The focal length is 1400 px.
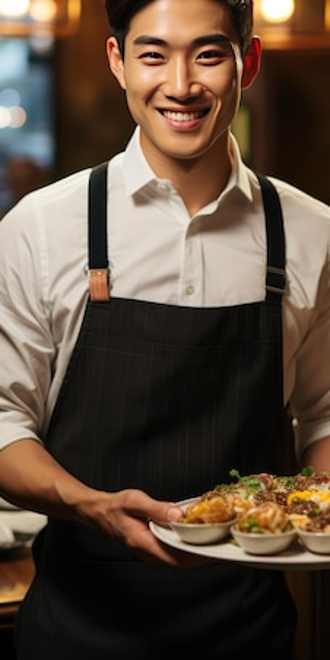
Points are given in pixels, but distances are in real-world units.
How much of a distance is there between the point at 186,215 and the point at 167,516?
60cm

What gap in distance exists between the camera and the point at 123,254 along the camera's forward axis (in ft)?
7.76

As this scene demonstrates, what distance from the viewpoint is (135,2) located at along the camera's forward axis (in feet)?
7.46

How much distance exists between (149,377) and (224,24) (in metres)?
0.59

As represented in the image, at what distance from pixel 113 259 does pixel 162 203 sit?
134mm

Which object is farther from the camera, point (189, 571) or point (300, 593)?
point (300, 593)

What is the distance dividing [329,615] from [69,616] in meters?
0.92

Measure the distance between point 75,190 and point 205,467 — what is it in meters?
0.52

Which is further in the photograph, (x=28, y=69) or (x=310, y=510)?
(x=28, y=69)

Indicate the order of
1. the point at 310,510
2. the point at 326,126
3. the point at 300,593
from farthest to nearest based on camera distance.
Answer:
the point at 326,126 > the point at 300,593 > the point at 310,510

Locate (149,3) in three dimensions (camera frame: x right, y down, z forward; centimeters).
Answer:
(-2, -53, 226)

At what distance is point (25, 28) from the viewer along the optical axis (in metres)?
5.61

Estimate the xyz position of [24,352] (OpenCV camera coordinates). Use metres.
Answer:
(-0.23, 0.04, 2.29)

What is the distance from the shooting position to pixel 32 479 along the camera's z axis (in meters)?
2.20

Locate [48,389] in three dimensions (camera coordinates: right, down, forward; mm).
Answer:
(-197, 100, 2379)

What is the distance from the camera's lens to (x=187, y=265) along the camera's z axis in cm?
237

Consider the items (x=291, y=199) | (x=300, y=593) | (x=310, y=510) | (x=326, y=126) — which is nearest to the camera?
(x=310, y=510)

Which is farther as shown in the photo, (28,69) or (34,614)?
(28,69)

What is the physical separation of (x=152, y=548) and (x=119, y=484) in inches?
12.0

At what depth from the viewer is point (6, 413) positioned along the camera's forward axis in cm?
228

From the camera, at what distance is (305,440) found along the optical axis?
8.51ft

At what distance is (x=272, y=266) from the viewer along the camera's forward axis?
2.40 metres

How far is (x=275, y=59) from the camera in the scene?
918 cm
